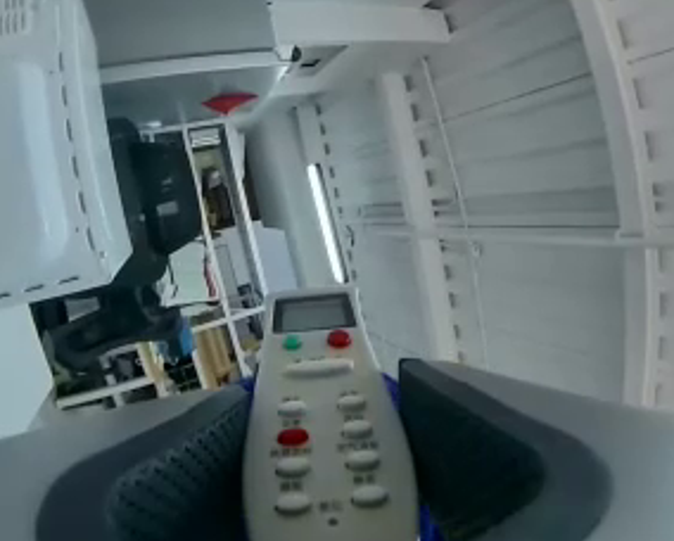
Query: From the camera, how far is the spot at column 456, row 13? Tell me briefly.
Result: The camera is 5.7 ft from the spot at column 456, row 13.
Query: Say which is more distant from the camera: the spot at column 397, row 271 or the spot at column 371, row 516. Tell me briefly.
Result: That would be the spot at column 397, row 271.
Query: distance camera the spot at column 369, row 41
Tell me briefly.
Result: Its depth is about 5.2 ft.
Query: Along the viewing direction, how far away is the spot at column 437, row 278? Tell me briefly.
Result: Looks like 9.1 ft.
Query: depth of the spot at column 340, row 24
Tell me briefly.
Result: Looks like 4.9 ft.
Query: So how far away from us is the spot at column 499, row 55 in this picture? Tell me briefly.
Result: 5.5 ft from the camera.
